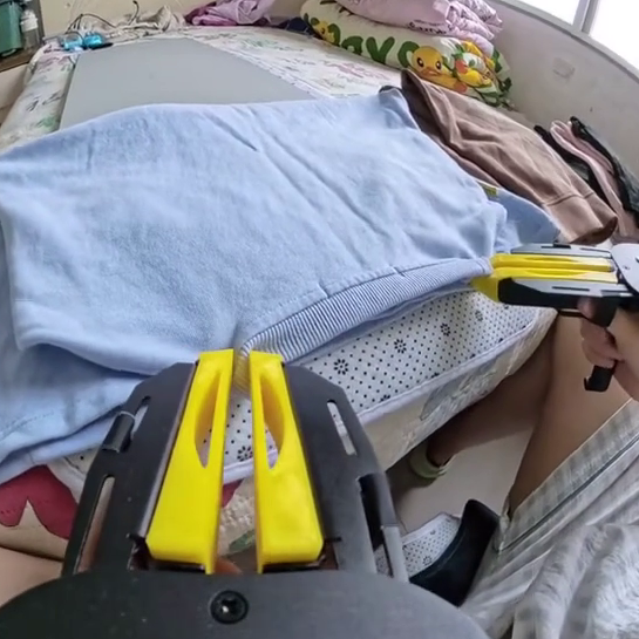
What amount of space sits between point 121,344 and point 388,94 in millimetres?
519

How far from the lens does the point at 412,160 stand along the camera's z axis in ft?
1.16

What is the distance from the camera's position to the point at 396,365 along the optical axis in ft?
0.73

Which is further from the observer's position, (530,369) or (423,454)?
(423,454)

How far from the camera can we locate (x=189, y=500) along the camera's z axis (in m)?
0.06

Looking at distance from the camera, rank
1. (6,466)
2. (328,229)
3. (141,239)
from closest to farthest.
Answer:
(6,466) → (141,239) → (328,229)

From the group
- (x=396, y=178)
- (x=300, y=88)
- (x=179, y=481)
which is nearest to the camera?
(x=179, y=481)

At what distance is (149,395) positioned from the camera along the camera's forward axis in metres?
0.09

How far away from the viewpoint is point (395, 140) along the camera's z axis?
0.39 meters

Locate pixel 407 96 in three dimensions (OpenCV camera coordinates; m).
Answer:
(0.163, -0.363, 0.479)

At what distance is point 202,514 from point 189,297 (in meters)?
0.14

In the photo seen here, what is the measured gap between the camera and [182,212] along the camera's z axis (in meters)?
0.21

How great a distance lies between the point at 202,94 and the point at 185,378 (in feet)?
1.76

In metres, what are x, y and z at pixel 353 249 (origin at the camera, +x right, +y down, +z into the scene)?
(0.025, -0.050, 0.237)

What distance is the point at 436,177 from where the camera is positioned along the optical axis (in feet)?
1.12

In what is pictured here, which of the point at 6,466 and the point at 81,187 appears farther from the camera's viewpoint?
the point at 81,187

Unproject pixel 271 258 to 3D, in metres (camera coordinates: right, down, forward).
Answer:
(-0.030, -0.039, 0.210)

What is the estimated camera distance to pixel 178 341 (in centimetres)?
15.9

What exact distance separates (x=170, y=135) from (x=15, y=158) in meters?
0.17

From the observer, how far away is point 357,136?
367 mm

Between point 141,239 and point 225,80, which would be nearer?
point 141,239

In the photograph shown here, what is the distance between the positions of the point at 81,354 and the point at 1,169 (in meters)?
0.26

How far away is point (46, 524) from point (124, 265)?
15.8cm
